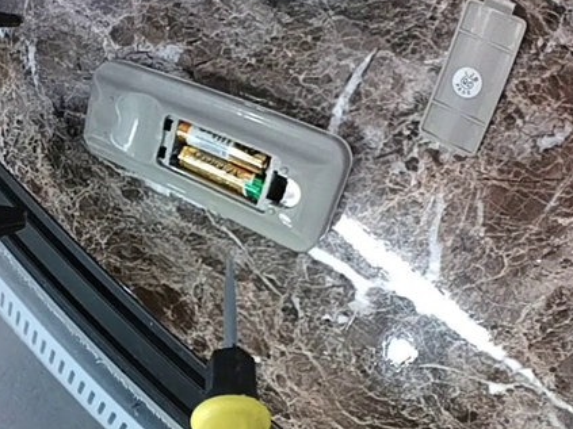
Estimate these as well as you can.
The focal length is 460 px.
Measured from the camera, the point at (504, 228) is 169 mm away.
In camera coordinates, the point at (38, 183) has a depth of 267 mm.
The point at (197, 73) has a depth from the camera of 204 mm.
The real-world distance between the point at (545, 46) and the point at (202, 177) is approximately 147 mm.
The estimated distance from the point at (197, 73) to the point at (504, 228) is 148 mm.
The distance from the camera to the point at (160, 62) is 210 mm.
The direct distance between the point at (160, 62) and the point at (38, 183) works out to 125 mm.
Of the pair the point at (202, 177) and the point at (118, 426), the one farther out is the point at (118, 426).
